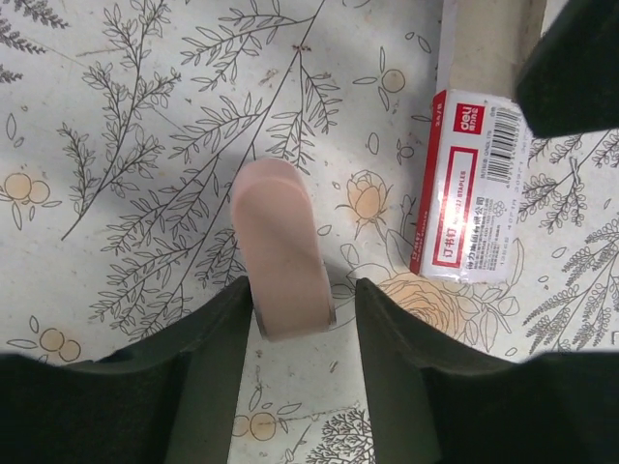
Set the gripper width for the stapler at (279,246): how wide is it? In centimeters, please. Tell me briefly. 2.2cm or so.
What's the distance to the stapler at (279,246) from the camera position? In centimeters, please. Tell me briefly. 10.6cm or so.
